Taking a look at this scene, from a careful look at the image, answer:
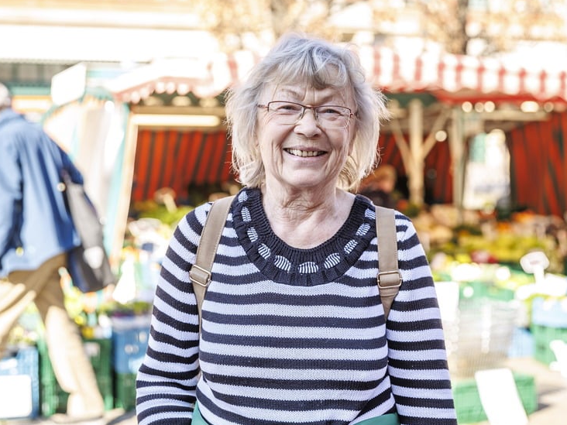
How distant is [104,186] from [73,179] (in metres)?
3.70

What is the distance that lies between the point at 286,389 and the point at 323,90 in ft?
2.15

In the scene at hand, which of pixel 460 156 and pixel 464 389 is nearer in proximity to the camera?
pixel 464 389

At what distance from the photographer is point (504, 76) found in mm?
8036

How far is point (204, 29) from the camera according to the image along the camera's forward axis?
1918 centimetres

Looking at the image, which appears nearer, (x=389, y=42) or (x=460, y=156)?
(x=460, y=156)

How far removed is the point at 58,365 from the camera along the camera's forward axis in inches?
190

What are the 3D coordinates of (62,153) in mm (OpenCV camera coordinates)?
(-1348, -359, 4835)

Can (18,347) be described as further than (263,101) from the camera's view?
Yes

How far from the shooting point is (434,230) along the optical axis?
9977mm

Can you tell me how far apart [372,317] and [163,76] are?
615 cm

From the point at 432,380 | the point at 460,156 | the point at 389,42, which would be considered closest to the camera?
the point at 432,380

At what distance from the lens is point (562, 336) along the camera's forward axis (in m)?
6.67

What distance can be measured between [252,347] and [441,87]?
649cm

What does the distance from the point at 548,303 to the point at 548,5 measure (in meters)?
12.0

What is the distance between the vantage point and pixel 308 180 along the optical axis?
1760mm

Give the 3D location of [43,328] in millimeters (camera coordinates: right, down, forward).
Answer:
(-1599, 775, 5297)

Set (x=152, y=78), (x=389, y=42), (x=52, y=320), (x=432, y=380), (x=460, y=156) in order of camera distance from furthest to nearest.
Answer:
(x=389, y=42)
(x=460, y=156)
(x=152, y=78)
(x=52, y=320)
(x=432, y=380)

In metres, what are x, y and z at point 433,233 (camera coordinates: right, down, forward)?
(1.87, 0.26, 9.82)

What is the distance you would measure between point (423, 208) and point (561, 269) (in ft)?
7.14

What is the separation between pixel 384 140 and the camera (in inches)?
609

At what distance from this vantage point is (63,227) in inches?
187

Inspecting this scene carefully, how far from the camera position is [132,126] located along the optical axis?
8.42 metres
